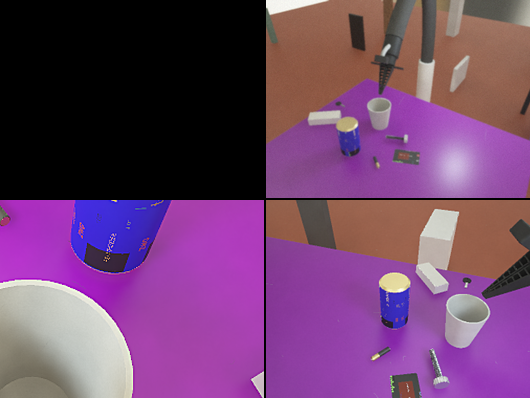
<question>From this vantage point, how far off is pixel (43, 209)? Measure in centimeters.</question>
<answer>around 31.2 centimeters</answer>
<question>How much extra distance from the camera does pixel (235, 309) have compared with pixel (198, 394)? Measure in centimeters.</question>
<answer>around 4.4 centimeters</answer>
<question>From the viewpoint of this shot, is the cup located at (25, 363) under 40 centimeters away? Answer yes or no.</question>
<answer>yes</answer>
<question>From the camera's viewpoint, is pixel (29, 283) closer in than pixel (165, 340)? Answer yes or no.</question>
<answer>yes</answer>
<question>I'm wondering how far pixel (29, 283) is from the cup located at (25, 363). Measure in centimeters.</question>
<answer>around 7.3 centimeters</answer>
